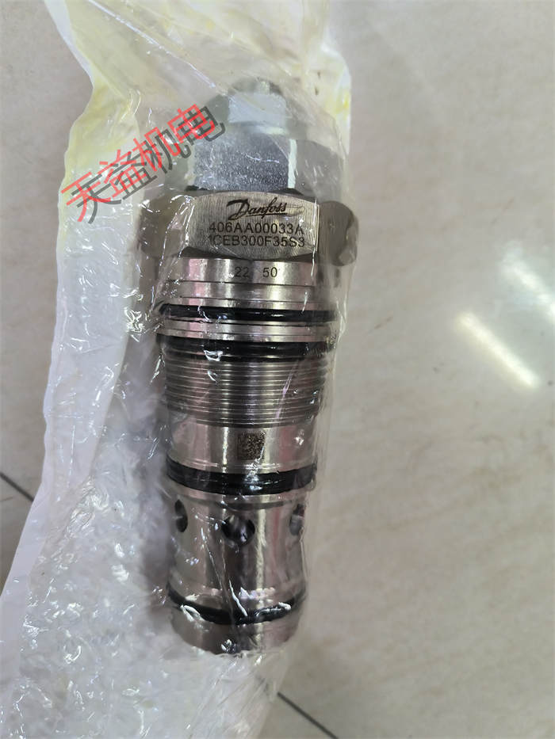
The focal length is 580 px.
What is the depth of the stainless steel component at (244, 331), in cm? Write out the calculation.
Endpoints: (281, 93), (198, 649)
Real size ≈ 13.6 cm
Size in the image = √((281 − 198)² + (649 − 93)²) = 562 px
Distance = focal length × real size / size in the image = 580 × 13.6 / 562 = 14.0 cm
